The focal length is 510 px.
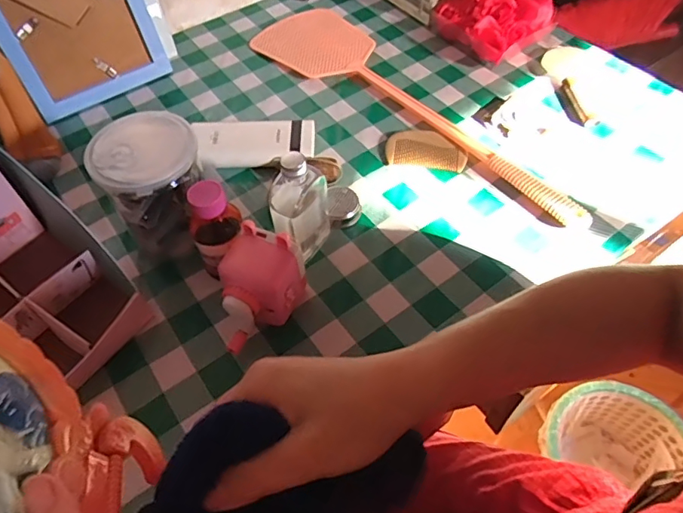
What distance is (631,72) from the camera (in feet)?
2.08

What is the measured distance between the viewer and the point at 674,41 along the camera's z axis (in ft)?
3.30

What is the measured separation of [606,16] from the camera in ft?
2.98

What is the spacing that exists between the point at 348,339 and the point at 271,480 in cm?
20.0

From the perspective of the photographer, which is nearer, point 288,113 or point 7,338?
point 7,338

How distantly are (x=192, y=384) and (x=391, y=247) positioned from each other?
0.22 metres

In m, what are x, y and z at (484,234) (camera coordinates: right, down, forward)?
(0.139, -0.021, 0.503)

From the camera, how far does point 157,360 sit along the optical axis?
43.3cm

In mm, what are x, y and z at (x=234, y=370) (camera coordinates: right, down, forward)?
(-89, 94, 427)

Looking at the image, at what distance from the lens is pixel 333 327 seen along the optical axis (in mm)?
448

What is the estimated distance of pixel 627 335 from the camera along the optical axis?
1.029 feet

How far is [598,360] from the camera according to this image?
32.1cm

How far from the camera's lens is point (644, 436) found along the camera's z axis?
1.01 metres

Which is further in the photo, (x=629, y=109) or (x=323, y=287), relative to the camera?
(x=629, y=109)

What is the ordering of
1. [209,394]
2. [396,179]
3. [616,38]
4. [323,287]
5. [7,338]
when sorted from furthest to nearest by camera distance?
1. [616,38]
2. [396,179]
3. [323,287]
4. [209,394]
5. [7,338]

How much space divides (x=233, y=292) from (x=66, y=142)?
1.141 ft

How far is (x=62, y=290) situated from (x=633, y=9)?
3.316ft

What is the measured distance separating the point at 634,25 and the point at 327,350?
35.21 inches

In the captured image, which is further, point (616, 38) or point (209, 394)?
point (616, 38)

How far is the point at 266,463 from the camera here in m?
0.25

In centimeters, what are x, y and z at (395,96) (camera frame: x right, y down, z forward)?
(6.4, -19.1, 60.9)

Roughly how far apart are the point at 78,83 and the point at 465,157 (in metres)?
0.46

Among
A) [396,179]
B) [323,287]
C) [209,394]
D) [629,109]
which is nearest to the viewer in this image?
[209,394]
